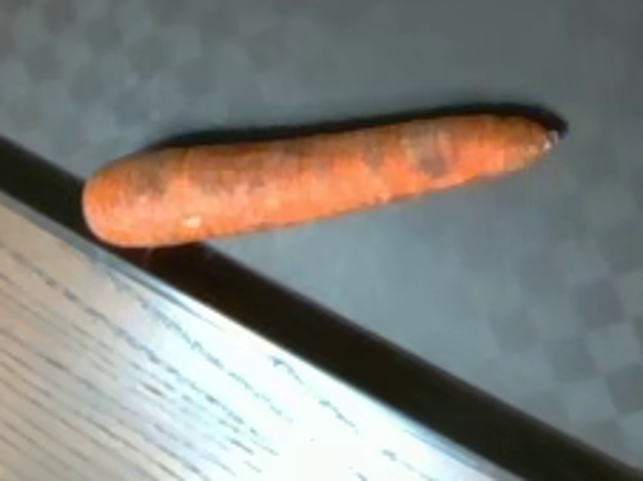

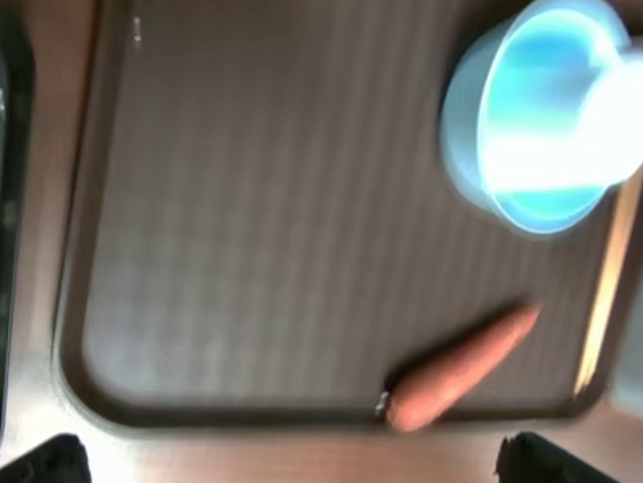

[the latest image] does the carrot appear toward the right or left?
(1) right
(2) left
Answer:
(1) right
